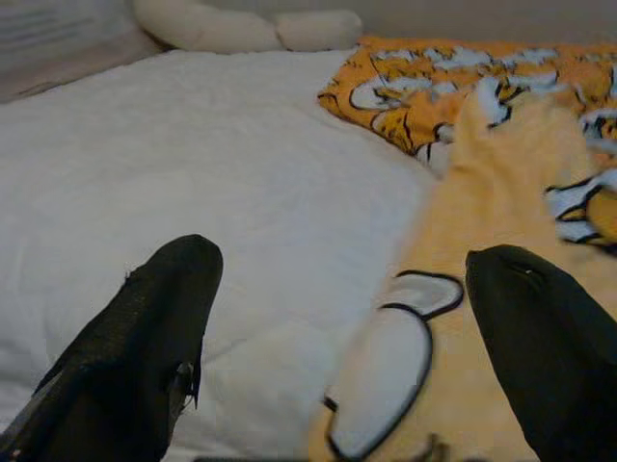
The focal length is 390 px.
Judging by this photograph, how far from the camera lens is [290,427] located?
30.1 centimetres

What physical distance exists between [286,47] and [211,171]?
0.84 m

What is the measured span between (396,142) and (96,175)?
44.9cm

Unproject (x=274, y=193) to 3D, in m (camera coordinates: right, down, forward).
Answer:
(-0.048, -0.049, 0.509)

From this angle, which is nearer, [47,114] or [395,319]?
[395,319]

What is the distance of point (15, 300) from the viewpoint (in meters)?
0.40

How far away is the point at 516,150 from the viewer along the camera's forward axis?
1.359ft

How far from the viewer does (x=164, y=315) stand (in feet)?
0.22

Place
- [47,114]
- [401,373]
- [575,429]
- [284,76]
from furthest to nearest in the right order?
[284,76], [47,114], [401,373], [575,429]

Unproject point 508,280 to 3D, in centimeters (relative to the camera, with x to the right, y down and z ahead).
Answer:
(4.2, 1.0, 8.4)

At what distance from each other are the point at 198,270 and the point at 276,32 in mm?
1335

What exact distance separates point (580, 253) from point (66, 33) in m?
1.31

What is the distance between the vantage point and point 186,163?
1.963ft

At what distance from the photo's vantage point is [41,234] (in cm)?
46.6

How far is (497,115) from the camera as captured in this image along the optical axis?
18.31 inches

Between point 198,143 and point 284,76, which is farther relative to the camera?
point 284,76

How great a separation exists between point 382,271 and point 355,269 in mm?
26

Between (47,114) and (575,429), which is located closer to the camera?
(575,429)

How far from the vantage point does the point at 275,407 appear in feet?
1.01

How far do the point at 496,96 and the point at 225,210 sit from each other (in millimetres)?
368

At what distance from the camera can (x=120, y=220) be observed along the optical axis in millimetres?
479

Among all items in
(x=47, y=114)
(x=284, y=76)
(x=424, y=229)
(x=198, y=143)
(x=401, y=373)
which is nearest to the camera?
(x=401, y=373)

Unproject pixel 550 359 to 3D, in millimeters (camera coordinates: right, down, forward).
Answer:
(42, 23, 69)
